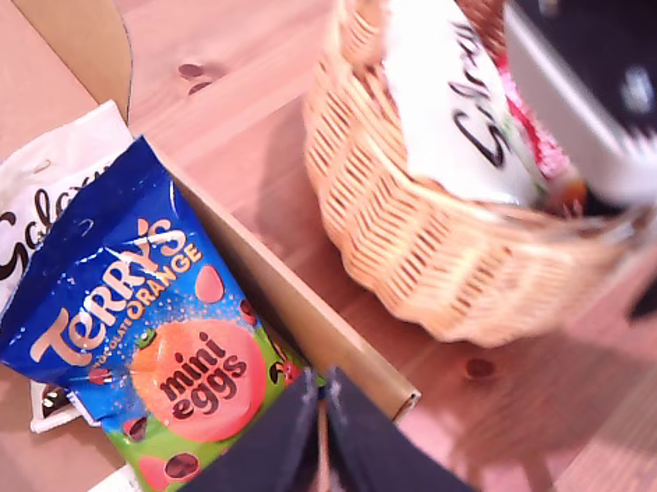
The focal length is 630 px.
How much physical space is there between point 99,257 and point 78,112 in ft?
0.276

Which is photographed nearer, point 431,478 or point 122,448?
point 431,478

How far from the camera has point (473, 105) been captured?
0.938 feet

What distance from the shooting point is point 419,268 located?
0.297m

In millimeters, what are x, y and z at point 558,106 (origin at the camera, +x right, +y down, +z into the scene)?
(61, -37, 172)

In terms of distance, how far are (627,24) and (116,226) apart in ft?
0.685

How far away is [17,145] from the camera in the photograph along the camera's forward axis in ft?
0.980

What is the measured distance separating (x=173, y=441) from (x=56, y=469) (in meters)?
0.061

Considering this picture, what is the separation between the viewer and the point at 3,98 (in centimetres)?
30.4

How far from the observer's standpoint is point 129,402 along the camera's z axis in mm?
291

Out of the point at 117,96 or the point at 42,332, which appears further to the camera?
the point at 117,96

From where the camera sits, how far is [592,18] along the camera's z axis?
17.4cm

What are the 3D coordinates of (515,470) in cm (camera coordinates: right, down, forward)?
(9.6, 11.5, 32.9)

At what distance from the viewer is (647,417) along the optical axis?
353 mm

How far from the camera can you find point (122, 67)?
0.299 metres

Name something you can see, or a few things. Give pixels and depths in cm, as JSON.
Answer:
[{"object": "white bag", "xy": [452, 91], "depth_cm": 28.5}, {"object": "woven basket", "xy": [431, 244], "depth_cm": 28.2}]

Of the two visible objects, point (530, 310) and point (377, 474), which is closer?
point (377, 474)

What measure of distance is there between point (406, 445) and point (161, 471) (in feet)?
0.719
